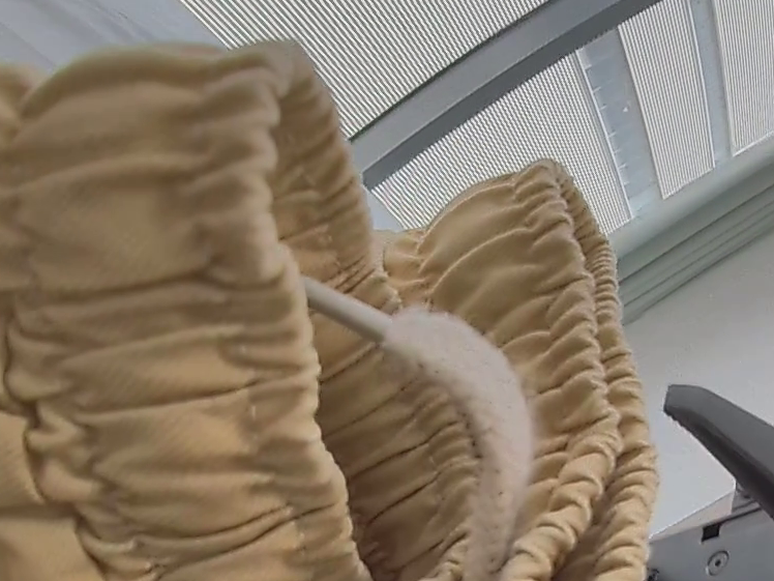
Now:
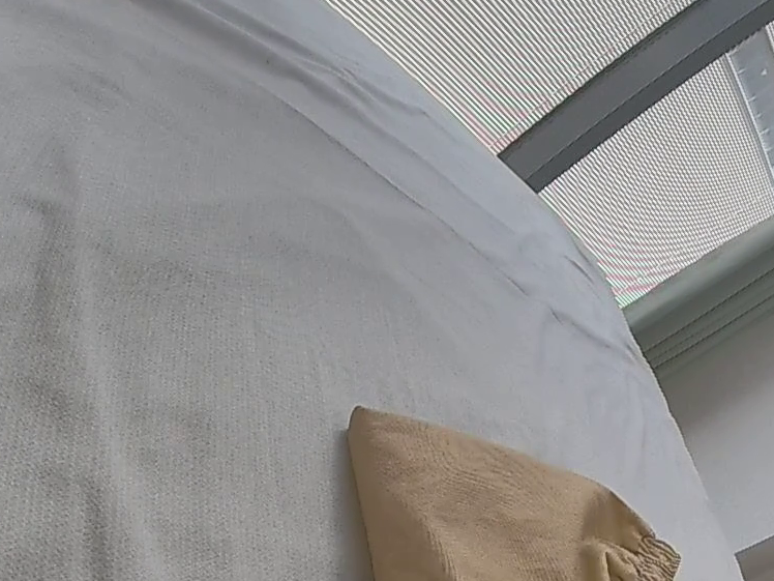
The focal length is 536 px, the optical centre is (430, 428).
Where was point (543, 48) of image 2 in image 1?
[382, 36]
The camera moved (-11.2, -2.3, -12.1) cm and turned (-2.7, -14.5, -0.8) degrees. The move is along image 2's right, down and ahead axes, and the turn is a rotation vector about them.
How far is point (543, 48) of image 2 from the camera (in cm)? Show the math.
Match in image 1: (382, 36)
Lens distortion: too large to triangulate
Depth ≈ 117.2 cm
